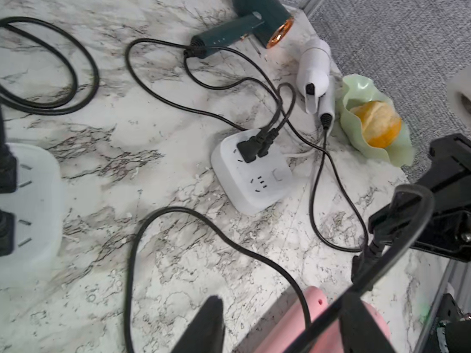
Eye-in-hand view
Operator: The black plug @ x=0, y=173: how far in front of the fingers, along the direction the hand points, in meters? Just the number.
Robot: 0.104
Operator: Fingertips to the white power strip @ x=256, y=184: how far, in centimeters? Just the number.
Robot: 25.7
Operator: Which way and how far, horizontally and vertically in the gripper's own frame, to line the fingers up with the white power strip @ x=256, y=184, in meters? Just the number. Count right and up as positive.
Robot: (-0.026, -0.110)
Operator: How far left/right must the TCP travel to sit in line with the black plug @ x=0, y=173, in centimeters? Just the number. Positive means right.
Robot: -19.0
